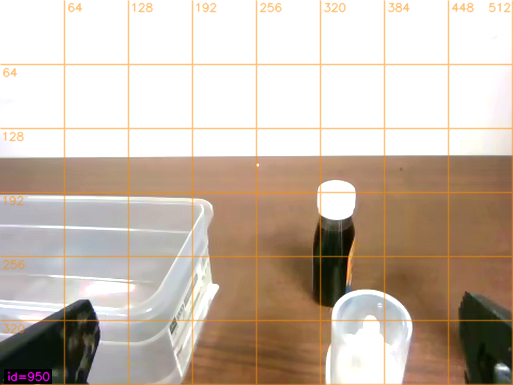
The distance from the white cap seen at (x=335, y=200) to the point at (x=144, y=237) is 187 millimeters.
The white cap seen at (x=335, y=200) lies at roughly 272 millimeters from the camera.
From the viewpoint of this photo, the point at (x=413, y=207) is 452 millimeters away.
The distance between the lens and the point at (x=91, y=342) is 85 millimeters.
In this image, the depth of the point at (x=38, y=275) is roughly 388 millimeters.
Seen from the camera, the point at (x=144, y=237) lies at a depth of 338 millimeters.
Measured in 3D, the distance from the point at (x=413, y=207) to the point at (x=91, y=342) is 442 millimeters.
